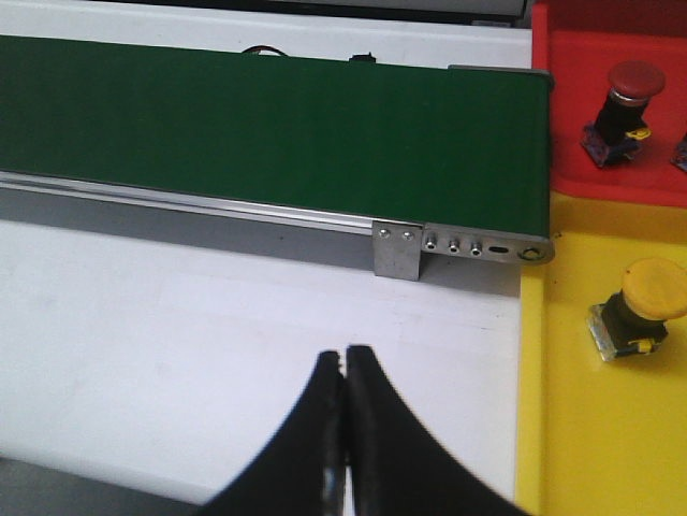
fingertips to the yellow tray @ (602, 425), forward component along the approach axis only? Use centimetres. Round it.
17 centimetres

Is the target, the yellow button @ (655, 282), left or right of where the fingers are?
Right

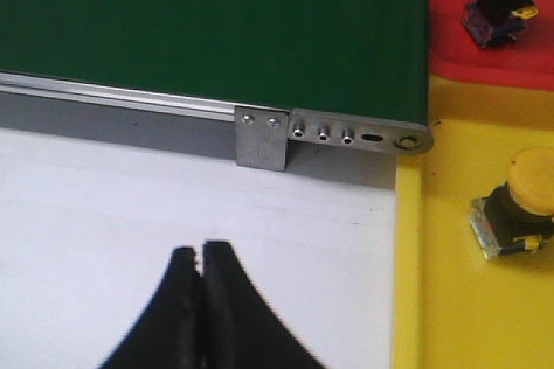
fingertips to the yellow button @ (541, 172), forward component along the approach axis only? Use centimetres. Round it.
17 centimetres

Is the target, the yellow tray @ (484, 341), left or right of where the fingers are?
Right

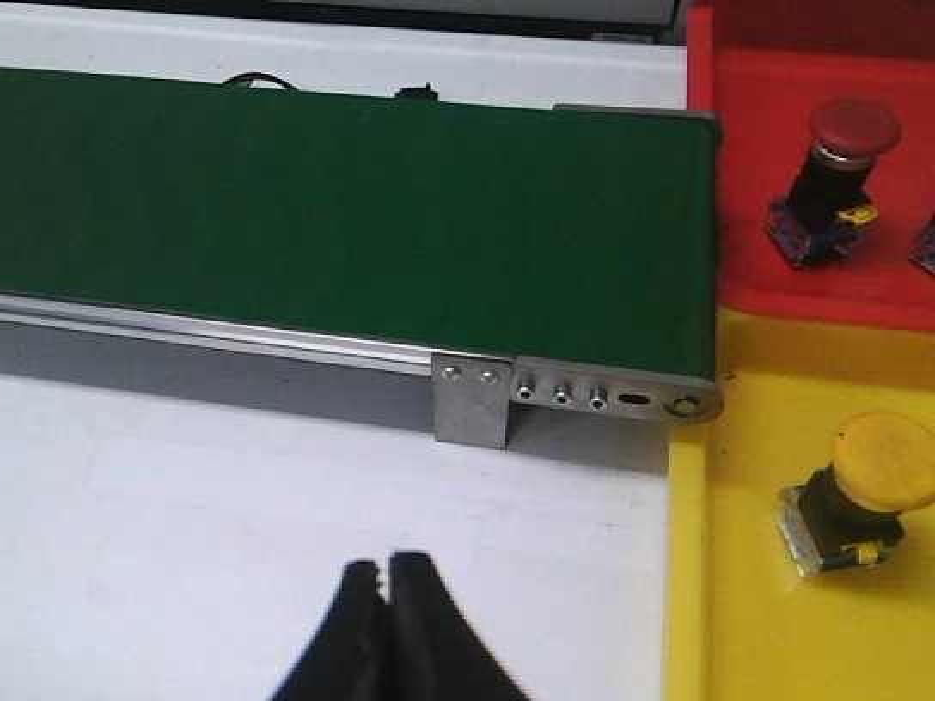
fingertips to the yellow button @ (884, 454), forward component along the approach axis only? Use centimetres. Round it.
17 centimetres

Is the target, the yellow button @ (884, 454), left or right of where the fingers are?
Right

